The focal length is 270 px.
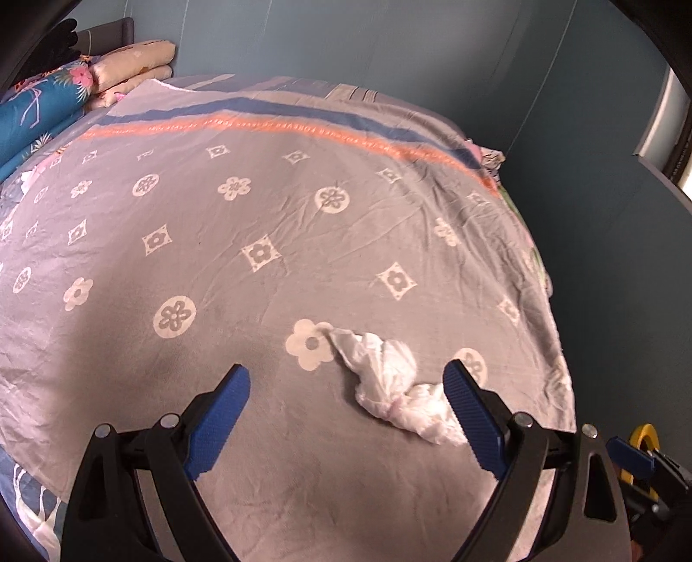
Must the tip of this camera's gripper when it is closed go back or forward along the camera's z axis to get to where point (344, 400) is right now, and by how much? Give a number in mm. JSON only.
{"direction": "forward", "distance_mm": 74}

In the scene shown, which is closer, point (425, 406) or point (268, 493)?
point (268, 493)

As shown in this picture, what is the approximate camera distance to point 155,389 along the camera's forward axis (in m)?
0.168

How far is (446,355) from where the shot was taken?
248mm

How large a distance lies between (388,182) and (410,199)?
0.045m

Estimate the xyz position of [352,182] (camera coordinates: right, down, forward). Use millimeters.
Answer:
(9, -158, 352)

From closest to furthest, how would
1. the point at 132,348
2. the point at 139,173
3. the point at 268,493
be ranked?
the point at 268,493
the point at 132,348
the point at 139,173

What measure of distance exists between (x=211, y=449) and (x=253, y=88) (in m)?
1.174

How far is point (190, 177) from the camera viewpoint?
1.014 ft

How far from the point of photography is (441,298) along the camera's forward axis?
0.285 metres

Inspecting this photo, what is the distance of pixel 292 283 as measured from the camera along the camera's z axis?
0.258m

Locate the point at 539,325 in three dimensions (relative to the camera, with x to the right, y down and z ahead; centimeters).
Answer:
(25.7, 4.1, 28.2)

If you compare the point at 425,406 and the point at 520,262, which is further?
the point at 520,262

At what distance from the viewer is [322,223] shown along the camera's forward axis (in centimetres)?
30.1

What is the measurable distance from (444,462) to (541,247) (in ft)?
3.225

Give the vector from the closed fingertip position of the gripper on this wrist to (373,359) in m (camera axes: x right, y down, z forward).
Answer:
(0.021, 0.016, 0.074)

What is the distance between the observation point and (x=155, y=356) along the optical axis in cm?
18.4

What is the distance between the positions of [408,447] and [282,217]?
0.895 ft

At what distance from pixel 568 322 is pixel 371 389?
0.794 meters

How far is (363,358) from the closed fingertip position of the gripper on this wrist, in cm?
8.0

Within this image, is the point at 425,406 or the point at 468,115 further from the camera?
the point at 468,115

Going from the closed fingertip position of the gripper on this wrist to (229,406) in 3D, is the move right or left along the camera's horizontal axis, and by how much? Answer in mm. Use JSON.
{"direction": "left", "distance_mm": 46}

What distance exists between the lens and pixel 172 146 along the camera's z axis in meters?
0.347

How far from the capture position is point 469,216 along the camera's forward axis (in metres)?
0.365

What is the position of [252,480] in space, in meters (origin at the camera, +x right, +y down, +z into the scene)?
(-0.068, 0.136, 0.149)

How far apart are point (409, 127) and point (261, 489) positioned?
67.5 cm

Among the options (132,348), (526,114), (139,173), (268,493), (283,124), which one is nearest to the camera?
(268,493)
